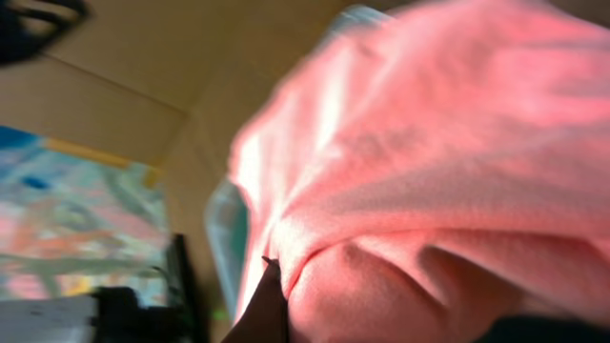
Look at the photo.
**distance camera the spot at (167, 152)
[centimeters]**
95.1 cm

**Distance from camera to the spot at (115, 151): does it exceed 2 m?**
No

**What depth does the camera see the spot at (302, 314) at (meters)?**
0.066 m

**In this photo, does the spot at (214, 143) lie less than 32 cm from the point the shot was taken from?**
No

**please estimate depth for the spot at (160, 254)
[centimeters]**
115.2 cm

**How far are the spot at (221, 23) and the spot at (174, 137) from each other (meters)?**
0.359 m

